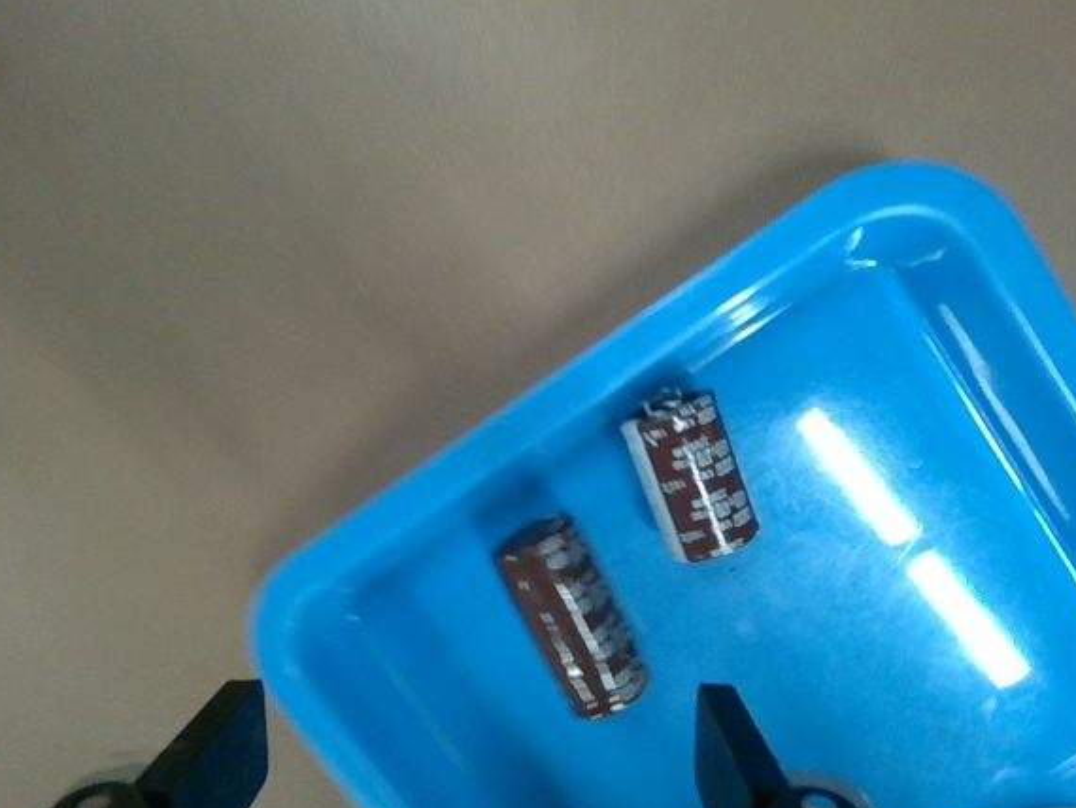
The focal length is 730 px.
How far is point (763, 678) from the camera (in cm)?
25.1
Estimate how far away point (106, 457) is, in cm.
26.5
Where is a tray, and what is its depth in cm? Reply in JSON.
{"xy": [918, 622], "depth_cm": 24.1}
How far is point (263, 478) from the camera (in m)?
0.259
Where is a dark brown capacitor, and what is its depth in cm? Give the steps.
Pixel: (561, 593)
Endpoints: (526, 528), (621, 708)
Apparent size = sqrt((621 - 526)**2 + (708 - 528)**2) = 204 px
True size ~ 6.3 cm
Distance = focal length * true size / apparent size = 730 * 6.3 / 204 = 22.5 cm
